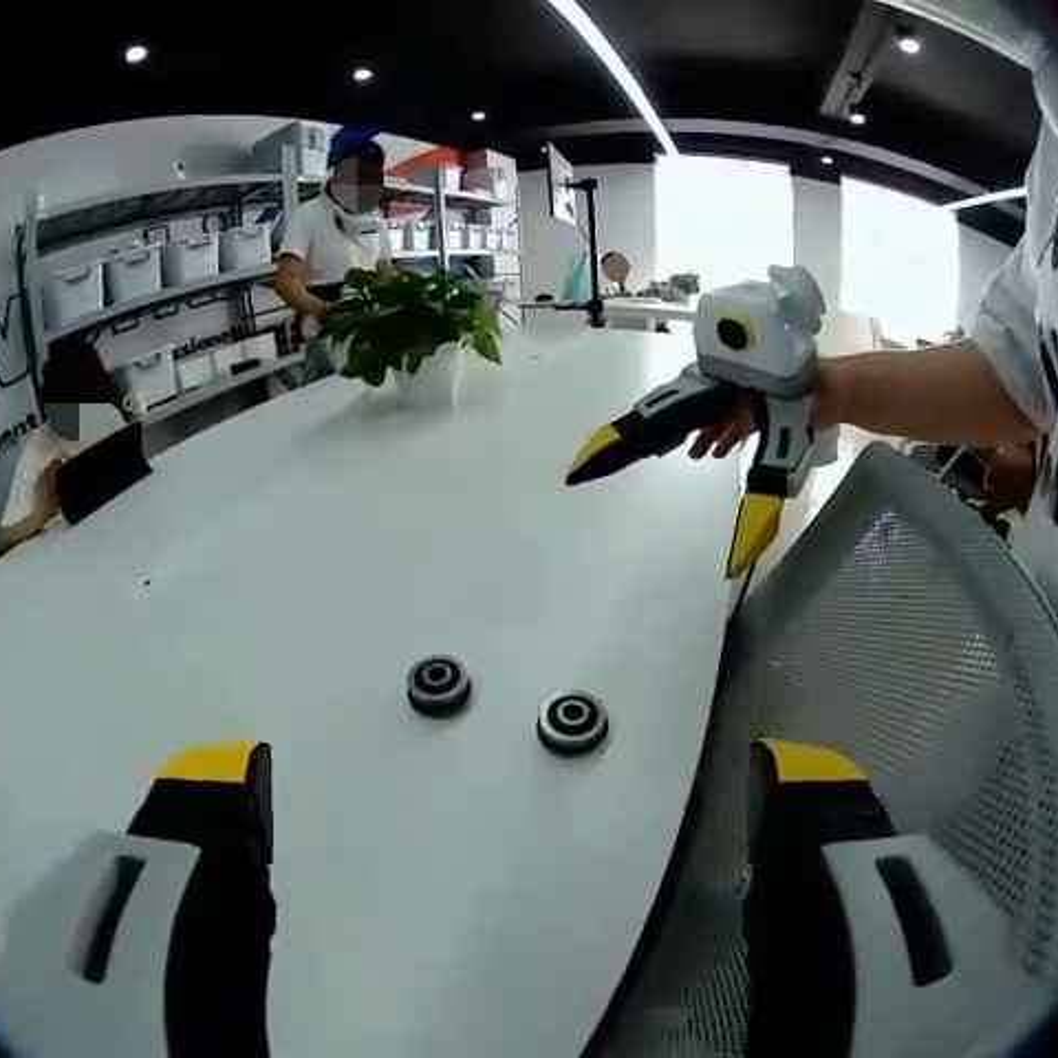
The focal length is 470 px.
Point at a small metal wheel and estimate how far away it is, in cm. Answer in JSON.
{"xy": [574, 726], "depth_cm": 26.3}
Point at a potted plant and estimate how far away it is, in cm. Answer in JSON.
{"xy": [402, 325], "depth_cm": 77.7}
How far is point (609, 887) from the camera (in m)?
0.193
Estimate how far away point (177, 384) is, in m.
1.838
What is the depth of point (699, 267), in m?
4.185
